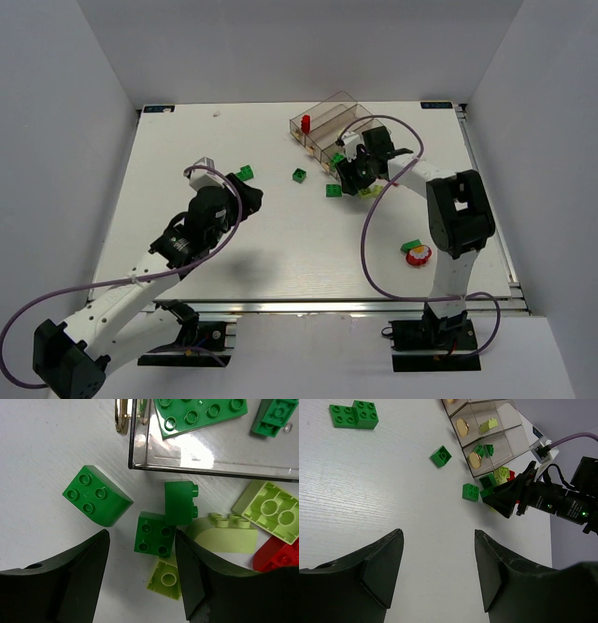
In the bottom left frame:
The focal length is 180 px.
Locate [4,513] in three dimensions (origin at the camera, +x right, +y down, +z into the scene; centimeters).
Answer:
(-14.0, 0.0, 17.5)

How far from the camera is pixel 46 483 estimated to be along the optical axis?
0.165m

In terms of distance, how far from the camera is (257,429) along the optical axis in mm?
135

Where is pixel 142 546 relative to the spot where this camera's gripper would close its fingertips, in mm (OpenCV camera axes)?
(1, 10, 2)

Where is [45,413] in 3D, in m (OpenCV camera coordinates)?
(-0.087, -0.084, 0.151)

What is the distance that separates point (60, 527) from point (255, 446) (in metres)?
0.186

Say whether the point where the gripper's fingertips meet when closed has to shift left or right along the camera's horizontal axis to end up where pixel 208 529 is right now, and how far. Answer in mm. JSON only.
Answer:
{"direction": "right", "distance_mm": 50}

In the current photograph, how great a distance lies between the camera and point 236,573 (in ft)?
0.211

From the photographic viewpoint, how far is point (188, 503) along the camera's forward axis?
5.11 inches

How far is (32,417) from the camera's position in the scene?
152 millimetres

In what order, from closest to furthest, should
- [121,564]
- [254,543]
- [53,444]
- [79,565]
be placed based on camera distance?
[79,565] < [254,543] < [53,444] < [121,564]

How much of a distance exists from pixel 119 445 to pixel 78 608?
12.3cm

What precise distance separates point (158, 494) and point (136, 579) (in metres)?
0.088

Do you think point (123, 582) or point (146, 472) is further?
point (123, 582)

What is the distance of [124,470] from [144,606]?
139 mm

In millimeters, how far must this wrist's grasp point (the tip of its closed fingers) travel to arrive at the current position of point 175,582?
51

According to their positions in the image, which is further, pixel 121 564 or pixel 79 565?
pixel 121 564

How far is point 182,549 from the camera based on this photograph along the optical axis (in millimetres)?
116

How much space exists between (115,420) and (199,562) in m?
0.091

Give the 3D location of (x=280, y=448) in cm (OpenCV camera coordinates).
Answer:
(10.5, -5.3, 14.5)

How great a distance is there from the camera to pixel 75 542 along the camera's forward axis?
0.582 ft

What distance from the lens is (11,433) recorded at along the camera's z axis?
15.7 centimetres

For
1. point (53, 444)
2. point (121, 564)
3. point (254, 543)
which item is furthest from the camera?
point (121, 564)

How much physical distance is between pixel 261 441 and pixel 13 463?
213mm

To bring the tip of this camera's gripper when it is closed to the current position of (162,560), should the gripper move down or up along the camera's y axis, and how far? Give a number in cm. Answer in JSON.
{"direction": "down", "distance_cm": 2.2}

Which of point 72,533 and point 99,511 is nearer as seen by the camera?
point 99,511

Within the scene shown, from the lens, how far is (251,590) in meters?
0.044
